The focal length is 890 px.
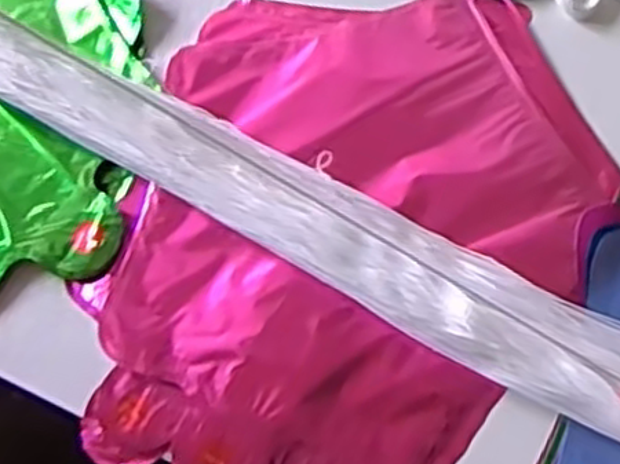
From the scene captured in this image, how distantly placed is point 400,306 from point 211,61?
0.567 ft

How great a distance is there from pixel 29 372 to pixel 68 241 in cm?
6.2

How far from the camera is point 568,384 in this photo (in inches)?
15.20

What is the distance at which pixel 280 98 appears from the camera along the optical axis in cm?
47.0

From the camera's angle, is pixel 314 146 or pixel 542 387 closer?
pixel 542 387

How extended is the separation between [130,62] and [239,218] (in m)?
0.12

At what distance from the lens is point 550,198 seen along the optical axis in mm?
425

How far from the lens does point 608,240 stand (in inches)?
16.23

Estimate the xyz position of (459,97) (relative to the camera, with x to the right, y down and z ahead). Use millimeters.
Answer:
(77, -70, 453)

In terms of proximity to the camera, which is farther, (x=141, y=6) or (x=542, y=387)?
(x=141, y=6)

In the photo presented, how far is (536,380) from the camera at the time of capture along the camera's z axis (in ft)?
1.30

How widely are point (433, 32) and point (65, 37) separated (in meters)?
0.20

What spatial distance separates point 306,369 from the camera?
1.409ft

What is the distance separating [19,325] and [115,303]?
47mm

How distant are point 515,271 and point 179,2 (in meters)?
0.24

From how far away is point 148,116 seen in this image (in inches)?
18.00

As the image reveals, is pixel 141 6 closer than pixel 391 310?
No

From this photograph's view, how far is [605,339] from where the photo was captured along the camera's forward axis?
392 millimetres

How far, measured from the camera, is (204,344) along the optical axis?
1.447 feet

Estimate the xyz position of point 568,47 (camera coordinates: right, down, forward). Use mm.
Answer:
(137, -97, 452)

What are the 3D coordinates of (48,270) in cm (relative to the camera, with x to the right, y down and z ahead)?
(-12.5, 1.6, 47.5)
